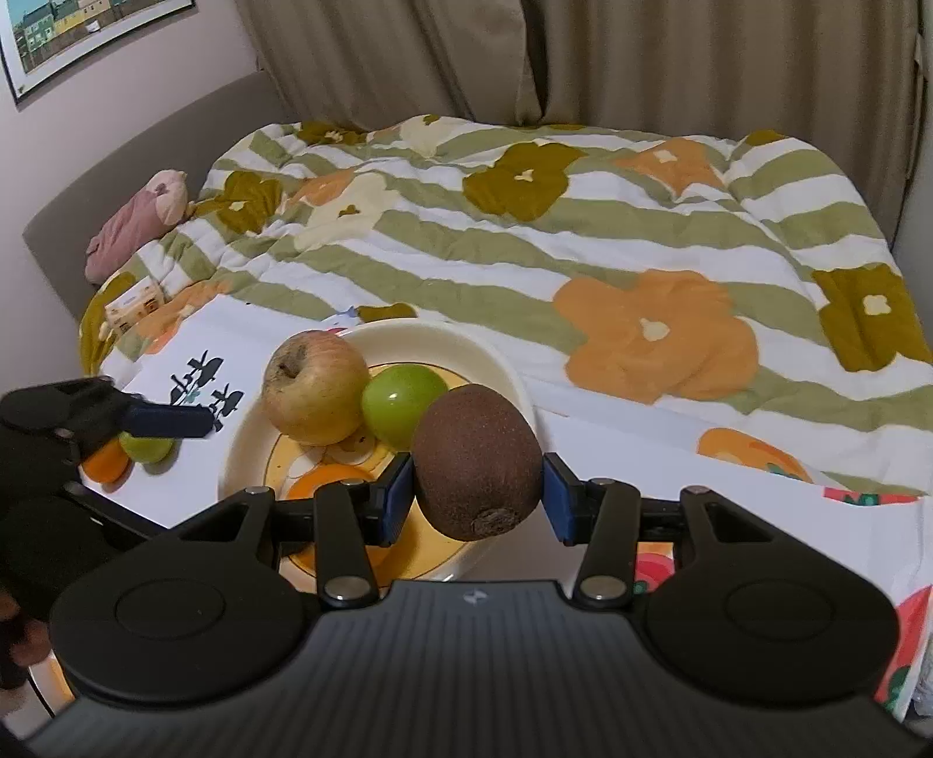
1. If you traced a finger across the picture starting from its left side, would it hit the blotchy red-yellow apple at (315, 377) after the brown kiwi?
no
2. For a viewer looking at a mirror reflection of this photo, which item sits on the right-hand side, the brown kiwi or the blotchy red-yellow apple at (315, 377)?
the blotchy red-yellow apple
3. Does the brown kiwi miss out on being the more distant of it and the blotchy red-yellow apple at (315, 377) from the lens?
yes
